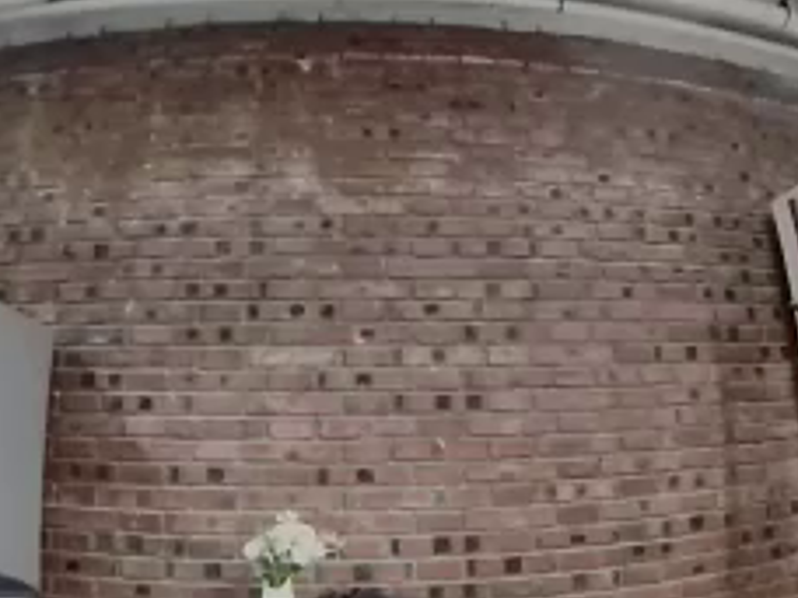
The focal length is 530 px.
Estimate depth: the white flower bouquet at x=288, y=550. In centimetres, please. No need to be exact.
97 centimetres

